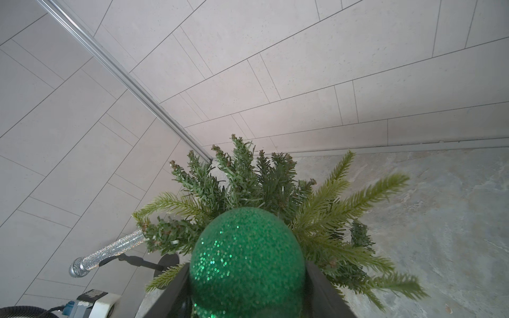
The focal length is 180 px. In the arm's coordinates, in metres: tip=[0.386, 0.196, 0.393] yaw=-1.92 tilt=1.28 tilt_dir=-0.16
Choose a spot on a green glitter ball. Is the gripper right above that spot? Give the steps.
Green glitter ball: pixel (247, 261)
Going straight down, the gripper lands at: (247, 270)
Offset right in the image ≈ 0.016 m
Offset up in the image ≈ -0.005 m, after correcting for the viewing angle (in raw pixels, the point is above the landing spot)
Image right, in the arm's axes = (cos(yaw), sin(yaw)) = (cos(-1.92), sin(-1.92)) = (-0.342, -0.940)
Image up, in the arm's axes = (-sin(yaw), cos(yaw)) = (0.940, -0.342)
Move = offset right × image right + offset up × image up = 0.016 × (-0.342, -0.940) + (-0.005) × (0.940, -0.342) = (-0.010, -0.013) m
Goal = tip + move = (0.386, 0.196) + (-0.010, -0.013) = (0.376, 0.183) m
Length of the move = √((-0.010)² + (-0.013)²) = 0.016 m
Lined up (within 0.02 m)? 0.016 < 0.02, so yes
